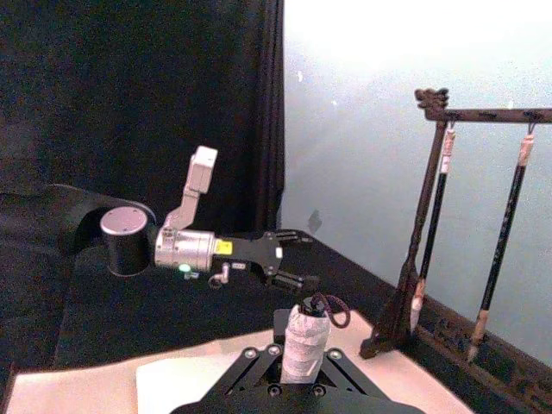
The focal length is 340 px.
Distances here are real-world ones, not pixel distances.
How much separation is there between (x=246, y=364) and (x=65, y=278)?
977 mm

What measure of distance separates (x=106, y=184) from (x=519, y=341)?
0.952m

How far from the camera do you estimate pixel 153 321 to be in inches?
20.67

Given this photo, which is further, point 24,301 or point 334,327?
point 24,301

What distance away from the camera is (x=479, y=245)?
0.537 metres

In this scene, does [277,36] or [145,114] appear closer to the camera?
[145,114]

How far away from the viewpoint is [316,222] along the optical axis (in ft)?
3.197

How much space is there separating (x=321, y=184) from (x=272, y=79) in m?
0.387

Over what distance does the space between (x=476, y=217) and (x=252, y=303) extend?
398mm

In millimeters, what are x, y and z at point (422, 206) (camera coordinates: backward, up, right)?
(-436, 1, 191)

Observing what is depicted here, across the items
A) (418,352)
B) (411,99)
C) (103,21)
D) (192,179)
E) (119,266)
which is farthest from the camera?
(103,21)

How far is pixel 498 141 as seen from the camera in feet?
1.644

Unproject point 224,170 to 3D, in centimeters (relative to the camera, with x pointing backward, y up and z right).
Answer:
(-108.2, 11.8, -15.7)

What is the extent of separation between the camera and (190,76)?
0.963 metres

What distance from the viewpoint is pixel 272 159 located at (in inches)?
43.64

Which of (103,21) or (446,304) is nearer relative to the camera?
(446,304)

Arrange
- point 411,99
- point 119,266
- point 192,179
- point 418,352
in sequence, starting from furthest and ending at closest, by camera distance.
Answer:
point 411,99 → point 418,352 → point 119,266 → point 192,179

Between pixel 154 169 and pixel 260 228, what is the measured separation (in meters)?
0.389

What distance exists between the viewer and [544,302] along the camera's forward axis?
45.9cm

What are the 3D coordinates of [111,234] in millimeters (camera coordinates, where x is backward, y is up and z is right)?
(-431, -34, -207)

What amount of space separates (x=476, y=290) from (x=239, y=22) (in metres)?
0.927

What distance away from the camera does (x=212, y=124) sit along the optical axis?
102.9 centimetres

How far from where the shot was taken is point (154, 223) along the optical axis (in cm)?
49.9
